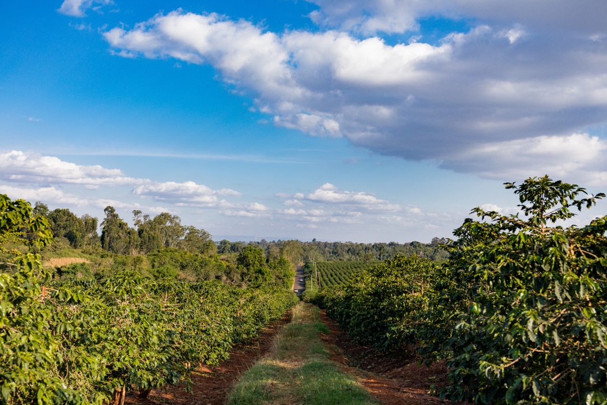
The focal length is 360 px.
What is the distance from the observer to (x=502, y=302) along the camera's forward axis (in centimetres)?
387

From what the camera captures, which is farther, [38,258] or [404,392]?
[404,392]

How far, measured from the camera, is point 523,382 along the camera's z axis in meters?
3.12

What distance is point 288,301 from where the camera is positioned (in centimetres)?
3767

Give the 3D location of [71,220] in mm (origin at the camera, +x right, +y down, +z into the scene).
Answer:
(-48466, 3706, 73141)

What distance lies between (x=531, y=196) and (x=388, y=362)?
9387mm

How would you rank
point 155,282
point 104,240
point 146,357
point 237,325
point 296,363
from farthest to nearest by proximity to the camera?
point 104,240 → point 237,325 → point 296,363 → point 155,282 → point 146,357

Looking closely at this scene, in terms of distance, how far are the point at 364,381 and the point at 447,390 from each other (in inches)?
199

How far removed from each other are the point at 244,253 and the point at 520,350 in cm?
5972

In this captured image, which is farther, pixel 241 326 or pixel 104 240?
pixel 104 240

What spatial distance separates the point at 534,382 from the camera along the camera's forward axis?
3.13m

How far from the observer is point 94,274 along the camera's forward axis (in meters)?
34.0

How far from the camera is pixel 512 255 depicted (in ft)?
13.3

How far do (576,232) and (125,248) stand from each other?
265 ft

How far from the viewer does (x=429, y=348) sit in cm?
678

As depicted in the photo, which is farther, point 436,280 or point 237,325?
point 237,325

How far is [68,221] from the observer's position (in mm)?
72334

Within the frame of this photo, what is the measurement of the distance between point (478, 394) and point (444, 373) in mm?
6402

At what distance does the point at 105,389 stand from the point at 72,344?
84.8 inches

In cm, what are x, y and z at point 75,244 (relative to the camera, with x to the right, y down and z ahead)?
(-4587, 856, 7070)

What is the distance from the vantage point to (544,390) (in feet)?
10.7

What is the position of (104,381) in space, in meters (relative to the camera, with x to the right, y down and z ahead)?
(-3.15, 2.82, 5.58)

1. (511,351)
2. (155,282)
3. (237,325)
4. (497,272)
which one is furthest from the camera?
(237,325)
